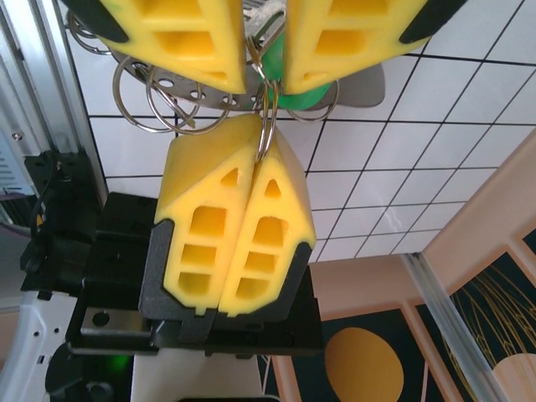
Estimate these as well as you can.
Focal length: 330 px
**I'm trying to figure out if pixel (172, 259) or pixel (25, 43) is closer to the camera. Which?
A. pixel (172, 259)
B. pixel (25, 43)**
A

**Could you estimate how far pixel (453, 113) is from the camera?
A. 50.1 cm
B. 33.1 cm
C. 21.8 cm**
A

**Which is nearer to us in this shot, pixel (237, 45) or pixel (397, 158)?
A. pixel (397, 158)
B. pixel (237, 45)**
B

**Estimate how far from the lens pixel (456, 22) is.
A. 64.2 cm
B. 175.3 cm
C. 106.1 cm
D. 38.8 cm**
D

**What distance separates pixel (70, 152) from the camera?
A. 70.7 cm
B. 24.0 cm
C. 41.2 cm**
C

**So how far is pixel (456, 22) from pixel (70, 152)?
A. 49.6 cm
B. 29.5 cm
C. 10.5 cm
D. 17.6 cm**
A

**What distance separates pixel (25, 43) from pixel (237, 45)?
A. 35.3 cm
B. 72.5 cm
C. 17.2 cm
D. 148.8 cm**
A

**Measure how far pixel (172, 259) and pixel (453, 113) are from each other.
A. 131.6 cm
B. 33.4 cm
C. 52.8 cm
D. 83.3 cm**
C

